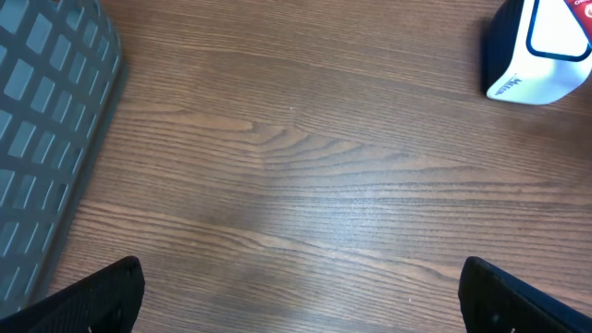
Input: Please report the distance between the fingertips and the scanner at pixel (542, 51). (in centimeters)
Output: The scanner at pixel (542, 51) is 38.4 cm away.
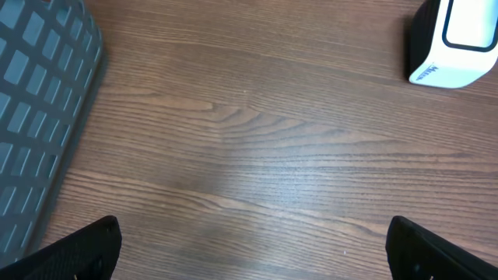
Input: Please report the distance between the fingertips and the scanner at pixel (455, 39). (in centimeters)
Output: The scanner at pixel (455, 39) is 38.5 cm away.
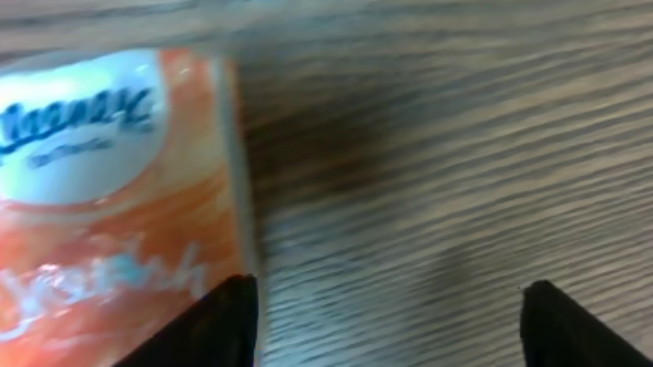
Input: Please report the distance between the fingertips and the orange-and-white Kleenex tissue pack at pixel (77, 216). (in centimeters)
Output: The orange-and-white Kleenex tissue pack at pixel (77, 216) is 5.9 cm away.
